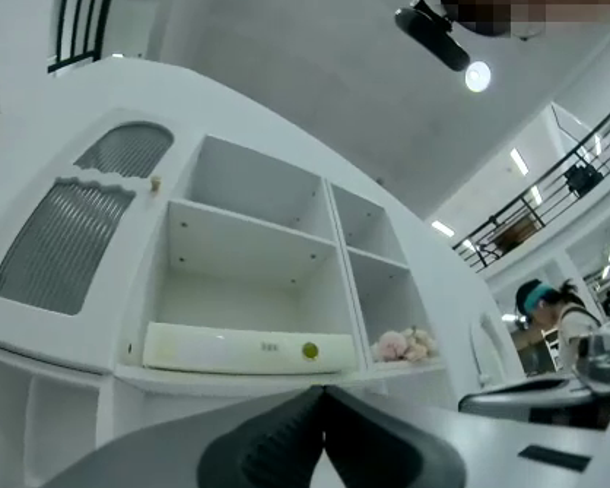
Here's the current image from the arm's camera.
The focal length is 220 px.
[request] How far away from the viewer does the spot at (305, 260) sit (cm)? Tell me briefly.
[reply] The depth is 57.5 cm.
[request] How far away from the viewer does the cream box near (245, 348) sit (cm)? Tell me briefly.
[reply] The depth is 27.7 cm.
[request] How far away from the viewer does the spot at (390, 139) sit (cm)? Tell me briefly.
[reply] The depth is 362.7 cm.
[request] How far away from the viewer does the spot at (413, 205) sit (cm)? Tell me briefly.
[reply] The depth is 448.4 cm.
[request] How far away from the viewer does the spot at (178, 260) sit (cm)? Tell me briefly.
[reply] The depth is 52.3 cm.
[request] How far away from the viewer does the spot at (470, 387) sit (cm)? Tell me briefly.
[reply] The depth is 77.7 cm.
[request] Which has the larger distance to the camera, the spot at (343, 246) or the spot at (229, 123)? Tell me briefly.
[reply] The spot at (229, 123) is further away.
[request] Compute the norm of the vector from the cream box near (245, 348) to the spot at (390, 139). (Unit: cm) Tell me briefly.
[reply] About 420.7 cm, straight-line.
